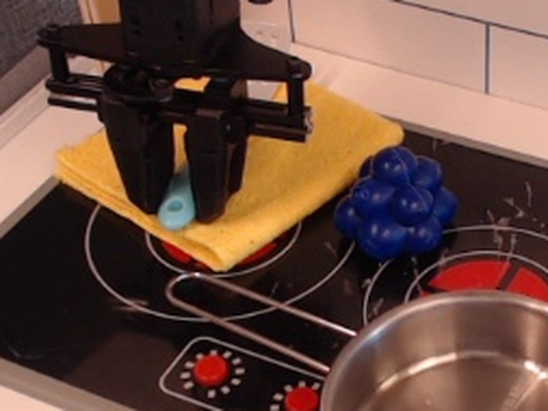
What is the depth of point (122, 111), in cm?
48.1
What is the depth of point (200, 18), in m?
0.460
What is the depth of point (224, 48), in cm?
48.0
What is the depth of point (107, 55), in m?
0.473
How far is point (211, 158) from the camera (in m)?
0.486
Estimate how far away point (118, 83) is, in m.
0.484
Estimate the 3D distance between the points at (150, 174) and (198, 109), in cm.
3.9
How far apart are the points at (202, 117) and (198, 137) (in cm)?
0.9
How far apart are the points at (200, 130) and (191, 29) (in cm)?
3.9
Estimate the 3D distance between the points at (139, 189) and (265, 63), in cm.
7.4
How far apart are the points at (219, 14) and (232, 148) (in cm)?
4.9
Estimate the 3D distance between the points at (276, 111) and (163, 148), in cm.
5.8
